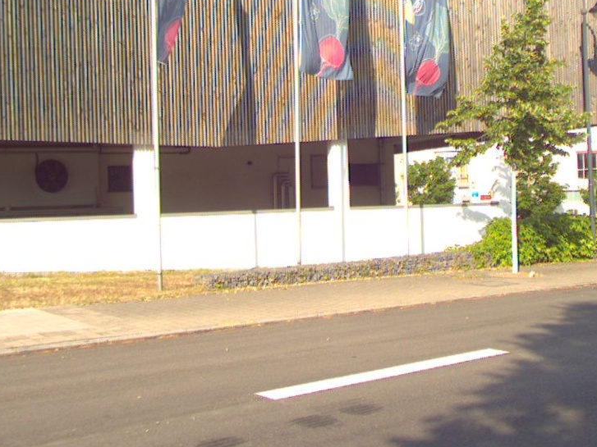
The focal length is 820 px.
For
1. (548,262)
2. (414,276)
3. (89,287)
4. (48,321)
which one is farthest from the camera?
(548,262)

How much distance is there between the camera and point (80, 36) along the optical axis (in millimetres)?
16546

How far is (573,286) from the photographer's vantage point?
1402cm

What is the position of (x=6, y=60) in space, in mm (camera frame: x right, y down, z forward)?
(-5763, -3099, 15948)

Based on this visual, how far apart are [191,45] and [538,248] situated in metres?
8.89

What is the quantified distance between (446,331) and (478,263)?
28.0 ft

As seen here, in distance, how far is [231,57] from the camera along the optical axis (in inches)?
697

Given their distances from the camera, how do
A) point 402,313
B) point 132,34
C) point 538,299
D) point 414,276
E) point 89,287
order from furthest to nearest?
point 132,34 > point 414,276 > point 89,287 > point 538,299 > point 402,313

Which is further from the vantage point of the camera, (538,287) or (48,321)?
(538,287)

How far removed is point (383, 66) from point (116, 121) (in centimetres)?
641

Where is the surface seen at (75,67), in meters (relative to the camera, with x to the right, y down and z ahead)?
(-4.54, -3.06, 16.46)

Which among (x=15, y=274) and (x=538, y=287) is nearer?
(x=538, y=287)

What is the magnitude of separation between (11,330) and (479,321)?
18.0ft

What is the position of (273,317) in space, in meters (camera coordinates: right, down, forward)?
(-0.31, 1.13, 10.20)

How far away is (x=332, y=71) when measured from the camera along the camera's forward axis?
16.1 m

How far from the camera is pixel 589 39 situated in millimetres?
21243

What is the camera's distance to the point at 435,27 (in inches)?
708

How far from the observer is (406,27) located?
57.4 feet

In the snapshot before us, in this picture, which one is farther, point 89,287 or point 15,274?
point 15,274

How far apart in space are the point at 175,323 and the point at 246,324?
0.86 metres

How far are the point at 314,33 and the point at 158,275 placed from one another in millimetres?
5501

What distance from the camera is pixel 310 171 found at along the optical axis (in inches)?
996

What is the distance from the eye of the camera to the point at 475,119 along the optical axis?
65.7ft
